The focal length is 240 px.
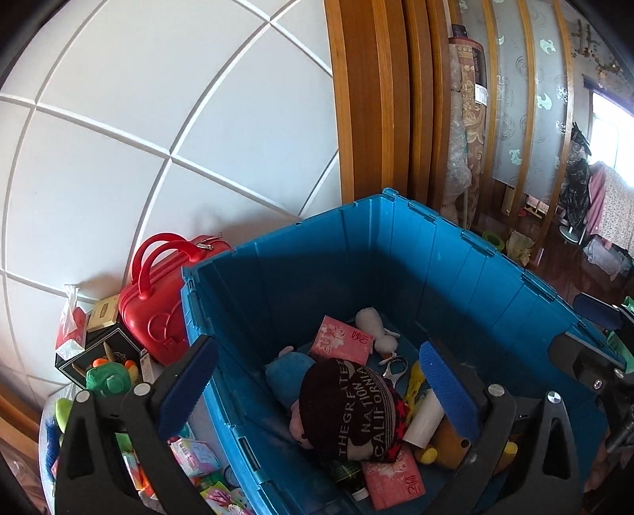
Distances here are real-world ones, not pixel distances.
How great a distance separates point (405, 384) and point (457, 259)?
276 mm

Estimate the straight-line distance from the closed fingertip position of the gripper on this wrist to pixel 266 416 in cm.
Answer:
18.3

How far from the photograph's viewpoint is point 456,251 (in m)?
0.347

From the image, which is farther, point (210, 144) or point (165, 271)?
point (210, 144)

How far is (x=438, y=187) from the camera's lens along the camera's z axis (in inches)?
33.78

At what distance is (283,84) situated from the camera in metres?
0.487

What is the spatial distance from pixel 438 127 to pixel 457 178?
263 mm

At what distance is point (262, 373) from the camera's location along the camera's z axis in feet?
1.311

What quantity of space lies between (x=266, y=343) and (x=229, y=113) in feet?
1.732

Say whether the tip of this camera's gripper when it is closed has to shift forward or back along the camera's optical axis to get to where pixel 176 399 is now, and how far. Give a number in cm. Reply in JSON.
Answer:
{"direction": "back", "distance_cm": 6.2}

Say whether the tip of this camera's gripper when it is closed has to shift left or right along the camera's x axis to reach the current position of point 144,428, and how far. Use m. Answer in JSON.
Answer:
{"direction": "left", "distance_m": 0.051}

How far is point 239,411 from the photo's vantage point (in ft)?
0.580

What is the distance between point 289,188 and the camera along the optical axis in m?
0.670

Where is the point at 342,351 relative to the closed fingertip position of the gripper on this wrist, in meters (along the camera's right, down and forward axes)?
(0.051, 0.130, 0.329)

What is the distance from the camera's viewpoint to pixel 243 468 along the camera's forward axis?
0.438 ft

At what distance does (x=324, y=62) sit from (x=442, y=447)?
0.920 metres

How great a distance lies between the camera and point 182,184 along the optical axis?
1.592 ft

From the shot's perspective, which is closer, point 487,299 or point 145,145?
point 487,299

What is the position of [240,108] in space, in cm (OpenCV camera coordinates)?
(-18.0, -38.0, 46.8)

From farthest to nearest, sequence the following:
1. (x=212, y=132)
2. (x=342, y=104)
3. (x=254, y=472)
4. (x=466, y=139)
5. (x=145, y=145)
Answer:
(x=466, y=139) → (x=342, y=104) → (x=212, y=132) → (x=145, y=145) → (x=254, y=472)

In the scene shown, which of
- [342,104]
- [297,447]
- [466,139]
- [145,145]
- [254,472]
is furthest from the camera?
[466,139]

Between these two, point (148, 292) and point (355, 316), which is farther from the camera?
point (355, 316)

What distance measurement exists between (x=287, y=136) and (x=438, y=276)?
19.93 inches

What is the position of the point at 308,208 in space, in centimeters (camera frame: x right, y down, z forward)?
(-2.6, -18.6, 75.0)

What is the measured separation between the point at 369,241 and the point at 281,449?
415 mm

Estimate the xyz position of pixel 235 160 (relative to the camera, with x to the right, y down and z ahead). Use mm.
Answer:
(-200, -266, 534)

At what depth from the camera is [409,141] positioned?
623 mm
